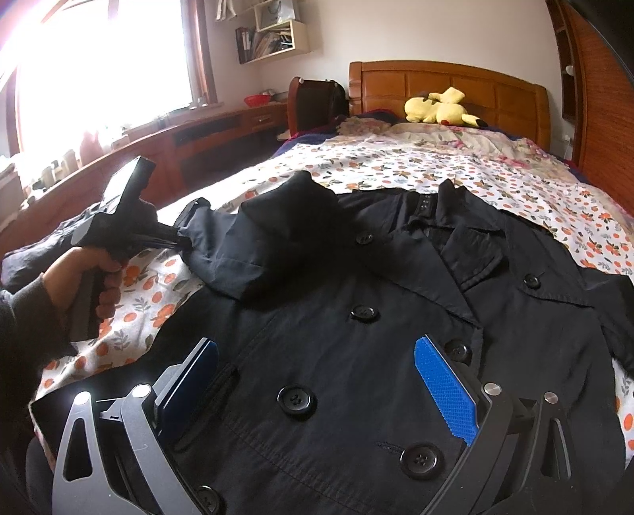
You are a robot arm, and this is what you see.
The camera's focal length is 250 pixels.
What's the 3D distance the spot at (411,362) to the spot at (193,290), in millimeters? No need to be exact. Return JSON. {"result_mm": 260}
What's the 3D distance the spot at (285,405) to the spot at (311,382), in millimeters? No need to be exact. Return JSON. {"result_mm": 26}
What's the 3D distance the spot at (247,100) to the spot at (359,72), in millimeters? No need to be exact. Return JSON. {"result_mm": 910}
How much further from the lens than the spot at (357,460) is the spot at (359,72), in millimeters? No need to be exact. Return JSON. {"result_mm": 1304}
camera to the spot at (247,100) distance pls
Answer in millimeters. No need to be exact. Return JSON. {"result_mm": 1648}
